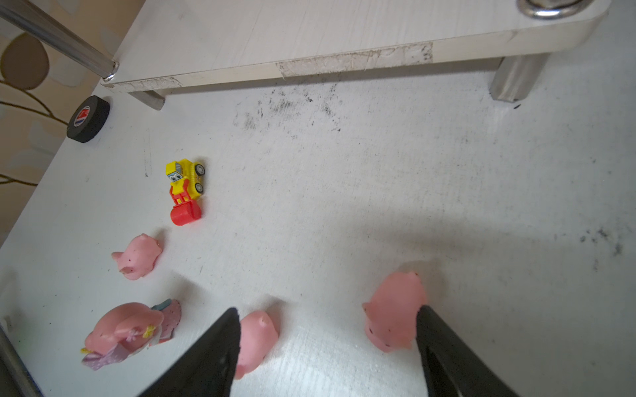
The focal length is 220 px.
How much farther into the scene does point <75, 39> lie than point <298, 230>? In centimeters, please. About 7.4 cm
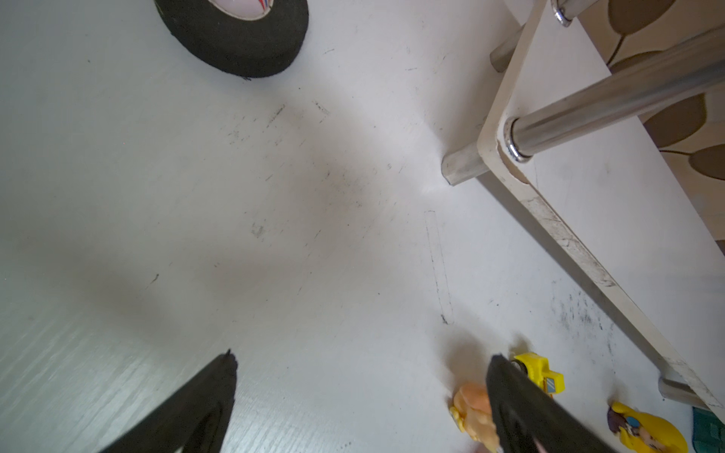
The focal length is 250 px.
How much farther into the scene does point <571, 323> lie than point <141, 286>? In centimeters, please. About 15.7 cm
